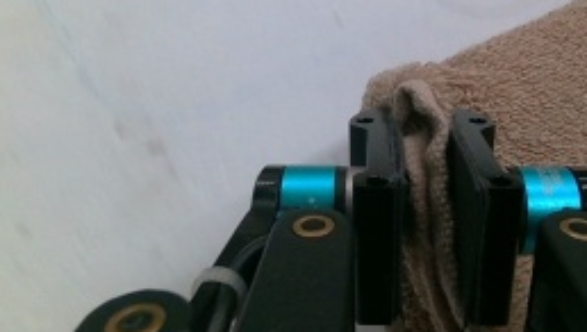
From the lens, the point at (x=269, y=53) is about 185 mm away.
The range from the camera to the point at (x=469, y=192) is 81 mm.
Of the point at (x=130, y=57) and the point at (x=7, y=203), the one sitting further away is the point at (x=130, y=57).
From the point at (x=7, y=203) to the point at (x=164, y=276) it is 54 mm.
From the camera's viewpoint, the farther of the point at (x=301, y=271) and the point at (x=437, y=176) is the point at (x=437, y=176).
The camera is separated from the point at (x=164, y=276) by 142 mm.
